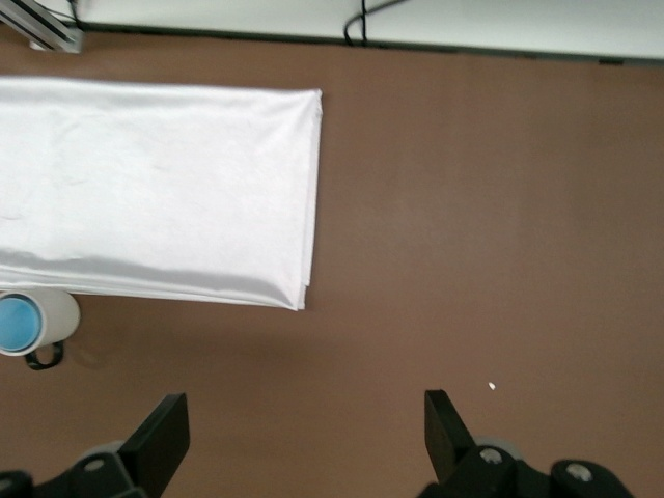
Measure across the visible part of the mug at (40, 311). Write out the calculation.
Physical size ~ 9.0 cm
Endpoints: (40, 288), (40, 347)
Size in pixels = 347 - 288 = 59 px
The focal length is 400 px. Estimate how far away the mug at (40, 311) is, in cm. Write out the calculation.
Distance from the camera = focal length * physical size / size in pixels = 400 * 9.0 / 59 = 61.0 cm
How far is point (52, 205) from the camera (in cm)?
66.1
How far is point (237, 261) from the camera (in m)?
0.646
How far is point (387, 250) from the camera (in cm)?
64.3
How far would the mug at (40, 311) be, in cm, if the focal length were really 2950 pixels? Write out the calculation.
Distance from the camera = focal length * physical size / size in pixels = 2950 * 9.0 / 59 = 450.0 cm
